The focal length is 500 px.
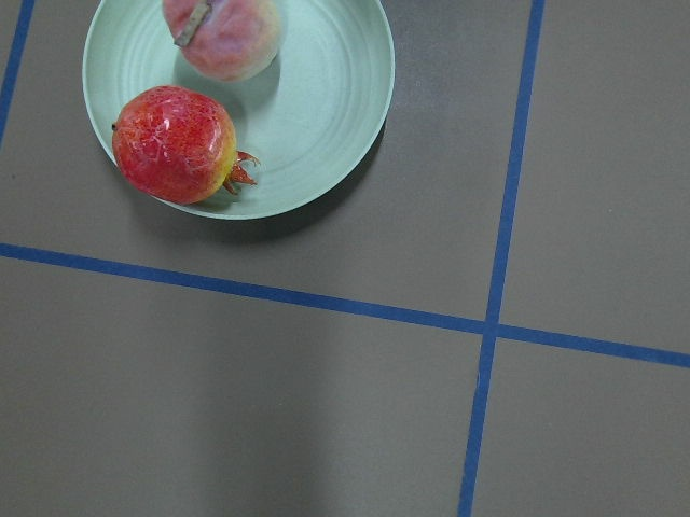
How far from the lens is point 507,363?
38.2 centimetres

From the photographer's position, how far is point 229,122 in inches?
13.42

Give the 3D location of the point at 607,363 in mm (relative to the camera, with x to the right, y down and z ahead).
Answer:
(201, 82, 381)

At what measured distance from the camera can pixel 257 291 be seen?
0.386 meters

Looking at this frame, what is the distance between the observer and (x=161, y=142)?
0.309 m

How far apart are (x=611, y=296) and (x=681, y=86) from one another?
0.179 meters

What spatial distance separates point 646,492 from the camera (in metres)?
0.375

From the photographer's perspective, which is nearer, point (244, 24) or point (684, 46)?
point (244, 24)

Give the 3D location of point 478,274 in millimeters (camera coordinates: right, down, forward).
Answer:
(103, 13, 386)

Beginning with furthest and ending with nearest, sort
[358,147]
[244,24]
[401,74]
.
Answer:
[401,74], [358,147], [244,24]

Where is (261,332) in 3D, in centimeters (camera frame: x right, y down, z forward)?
(-6.5, 5.8, 38.3)

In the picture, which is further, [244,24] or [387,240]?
[387,240]

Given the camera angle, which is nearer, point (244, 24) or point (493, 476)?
point (244, 24)

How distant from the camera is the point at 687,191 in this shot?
1.280ft

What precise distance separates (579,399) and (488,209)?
16.1cm

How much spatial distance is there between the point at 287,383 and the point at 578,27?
36.6 centimetres

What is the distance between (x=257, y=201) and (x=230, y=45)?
0.109 m

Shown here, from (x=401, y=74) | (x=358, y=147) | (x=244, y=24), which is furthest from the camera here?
(x=401, y=74)

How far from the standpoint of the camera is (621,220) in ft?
1.275

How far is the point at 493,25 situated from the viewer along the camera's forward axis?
39.9 cm

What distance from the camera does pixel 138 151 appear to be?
31.3 centimetres

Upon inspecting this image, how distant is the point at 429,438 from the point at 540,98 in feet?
0.920

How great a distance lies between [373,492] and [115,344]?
0.227 meters
